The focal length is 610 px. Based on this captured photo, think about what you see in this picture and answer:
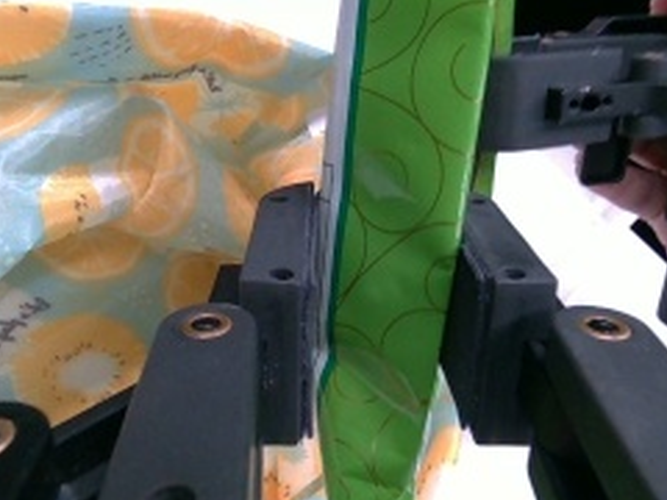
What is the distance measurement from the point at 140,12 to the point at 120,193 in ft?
0.170

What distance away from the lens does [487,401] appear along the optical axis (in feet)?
0.279

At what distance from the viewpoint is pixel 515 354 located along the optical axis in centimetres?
8.2

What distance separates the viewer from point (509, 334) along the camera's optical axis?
0.081 m

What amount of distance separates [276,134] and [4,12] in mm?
89

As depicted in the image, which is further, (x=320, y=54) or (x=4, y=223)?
(x=320, y=54)

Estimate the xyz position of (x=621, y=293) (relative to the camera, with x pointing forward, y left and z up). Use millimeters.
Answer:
(428, -204, -31)

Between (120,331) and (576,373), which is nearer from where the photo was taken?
(576,373)

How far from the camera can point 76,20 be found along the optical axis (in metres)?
0.160

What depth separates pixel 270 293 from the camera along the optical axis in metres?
0.082

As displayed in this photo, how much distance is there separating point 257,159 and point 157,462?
0.538ft

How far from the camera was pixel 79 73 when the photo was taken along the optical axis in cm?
17.0

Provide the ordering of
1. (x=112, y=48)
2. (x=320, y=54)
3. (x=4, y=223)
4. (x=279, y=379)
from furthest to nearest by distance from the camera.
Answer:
1. (x=320, y=54)
2. (x=112, y=48)
3. (x=4, y=223)
4. (x=279, y=379)

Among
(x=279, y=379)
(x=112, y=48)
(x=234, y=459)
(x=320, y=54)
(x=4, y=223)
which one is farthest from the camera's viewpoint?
(x=320, y=54)

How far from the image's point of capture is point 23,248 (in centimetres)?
14.7

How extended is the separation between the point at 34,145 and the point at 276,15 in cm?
31.7

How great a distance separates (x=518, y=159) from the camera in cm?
48.0

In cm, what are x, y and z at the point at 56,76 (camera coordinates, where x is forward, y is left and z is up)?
(16.7, 7.7, 4.9)

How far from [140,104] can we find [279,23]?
0.280 meters

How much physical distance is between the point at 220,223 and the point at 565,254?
0.296 metres

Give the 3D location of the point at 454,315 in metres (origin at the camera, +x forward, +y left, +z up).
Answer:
(0.090, -0.018, -0.010)

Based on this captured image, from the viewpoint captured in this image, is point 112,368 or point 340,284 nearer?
point 340,284

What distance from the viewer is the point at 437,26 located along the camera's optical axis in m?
0.084
